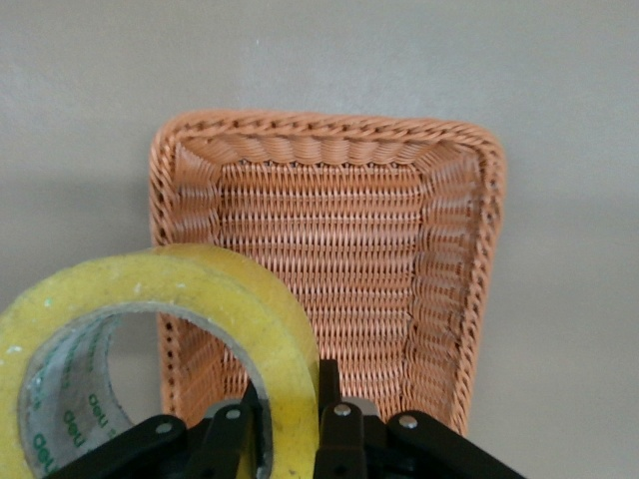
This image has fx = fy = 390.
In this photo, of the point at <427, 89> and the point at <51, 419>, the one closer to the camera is the point at <51, 419>.
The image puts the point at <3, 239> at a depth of 12.0 inches.
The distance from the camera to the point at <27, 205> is 11.8 inches.
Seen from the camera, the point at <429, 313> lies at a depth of 13.0 inches.
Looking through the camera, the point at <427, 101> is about 12.4 inches away.
